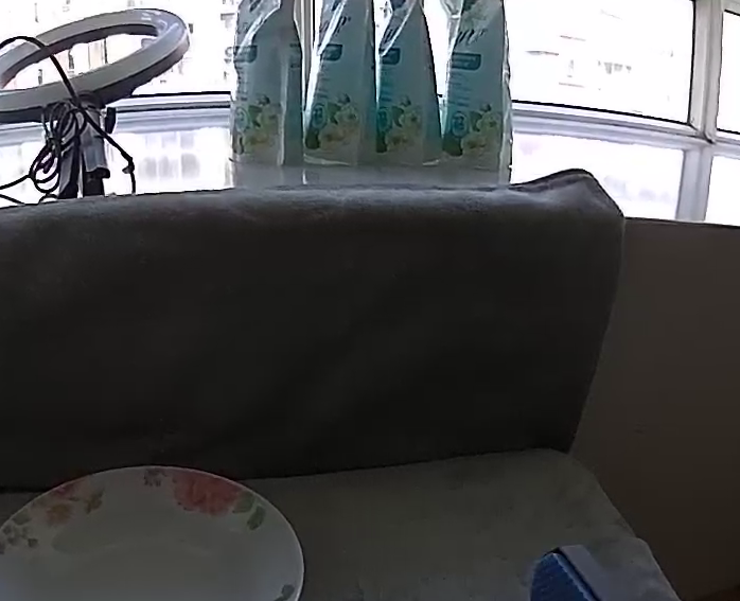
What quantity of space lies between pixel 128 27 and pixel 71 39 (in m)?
0.08

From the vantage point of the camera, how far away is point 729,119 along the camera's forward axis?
4.332ft

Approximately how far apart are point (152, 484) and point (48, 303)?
131 millimetres

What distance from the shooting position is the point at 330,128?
55.7 centimetres

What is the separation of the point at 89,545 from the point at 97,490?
3.7cm

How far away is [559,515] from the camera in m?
0.41

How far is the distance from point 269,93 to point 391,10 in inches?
5.22

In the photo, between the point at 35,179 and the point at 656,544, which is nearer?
the point at 35,179

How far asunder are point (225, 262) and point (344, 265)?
72mm

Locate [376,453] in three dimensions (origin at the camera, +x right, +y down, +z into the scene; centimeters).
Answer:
(0.6, 10.8, 45.7)

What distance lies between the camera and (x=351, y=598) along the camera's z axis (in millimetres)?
341

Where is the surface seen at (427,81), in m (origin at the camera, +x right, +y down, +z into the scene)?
(0.055, -0.193, 0.554)

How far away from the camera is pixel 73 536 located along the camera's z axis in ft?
1.13

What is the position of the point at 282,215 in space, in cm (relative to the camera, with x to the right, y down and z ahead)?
(-5.1, -5.0, 38.3)

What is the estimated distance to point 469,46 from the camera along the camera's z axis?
550 millimetres

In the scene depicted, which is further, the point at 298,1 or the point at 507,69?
the point at 507,69

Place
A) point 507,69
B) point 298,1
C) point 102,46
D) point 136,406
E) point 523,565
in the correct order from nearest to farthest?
point 523,565
point 136,406
point 298,1
point 507,69
point 102,46

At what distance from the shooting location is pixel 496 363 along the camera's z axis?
44.7cm

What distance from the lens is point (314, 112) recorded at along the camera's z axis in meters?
0.56

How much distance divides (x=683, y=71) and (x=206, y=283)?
1304 mm

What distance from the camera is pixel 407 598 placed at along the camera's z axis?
1.126 ft

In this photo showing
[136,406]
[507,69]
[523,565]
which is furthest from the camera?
[507,69]
